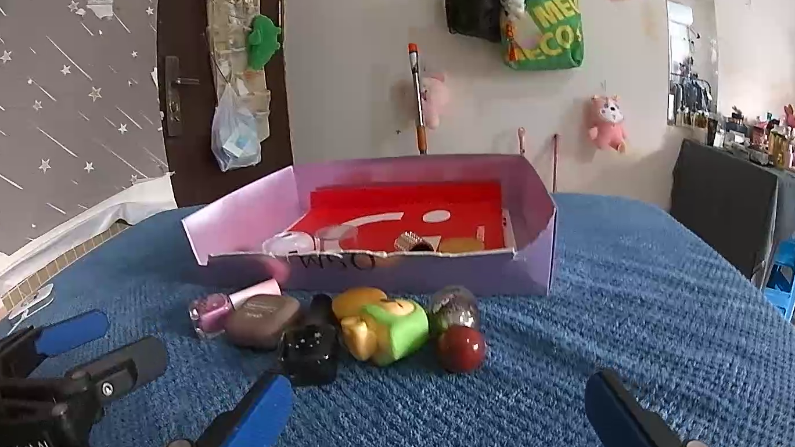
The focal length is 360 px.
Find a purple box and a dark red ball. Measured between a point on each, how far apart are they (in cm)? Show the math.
Purple box: pixel (227, 234), depth ≈ 32.5 cm
Dark red ball: pixel (460, 346), depth ≈ 18.3 cm
Offset across the image ≈ 24.3 cm
Depth offset = 32.5 − 18.3 = 14.2 cm
Total distance = √(offset across the image² + depth offset²) = √(24.3² + 14.2²) = 28.1 cm
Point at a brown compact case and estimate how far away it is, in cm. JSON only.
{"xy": [256, 325], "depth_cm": 20.8}
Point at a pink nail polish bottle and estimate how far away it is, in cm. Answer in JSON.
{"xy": [208, 313], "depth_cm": 21.9}
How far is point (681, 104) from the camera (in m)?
1.197
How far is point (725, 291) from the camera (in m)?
0.237
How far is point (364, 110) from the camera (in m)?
1.410
